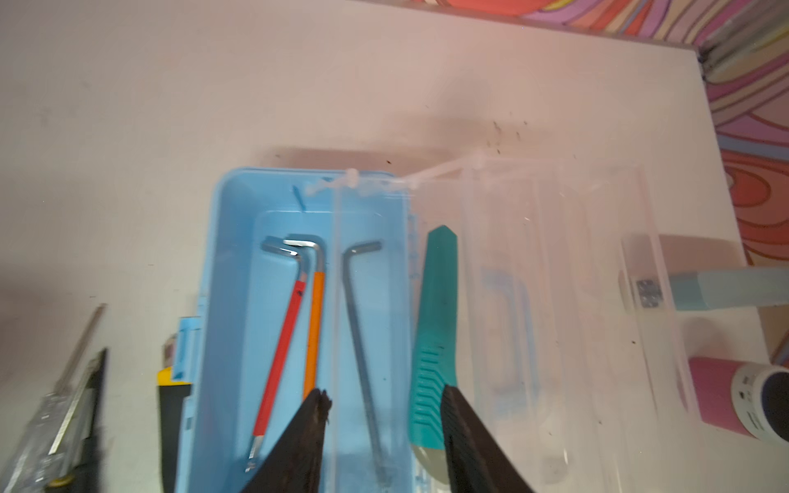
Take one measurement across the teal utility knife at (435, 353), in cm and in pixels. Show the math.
Real span ≈ 2.9 cm
Edges: (413, 352), (455, 355)
Span in pixels = sqrt((455 - 413)^2 + (355 - 352)^2) = 42 px
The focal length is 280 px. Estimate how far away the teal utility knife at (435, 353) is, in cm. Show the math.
Depth = focal length * real span / span in pixels = 280 * 2.9 / 42 = 19.3 cm
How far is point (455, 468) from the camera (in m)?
0.080
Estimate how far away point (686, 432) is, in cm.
27.7
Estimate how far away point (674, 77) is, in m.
0.381
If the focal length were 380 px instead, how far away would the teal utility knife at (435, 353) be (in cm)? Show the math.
Depth = focal length * real span / span in pixels = 380 * 2.9 / 42 = 26.2 cm
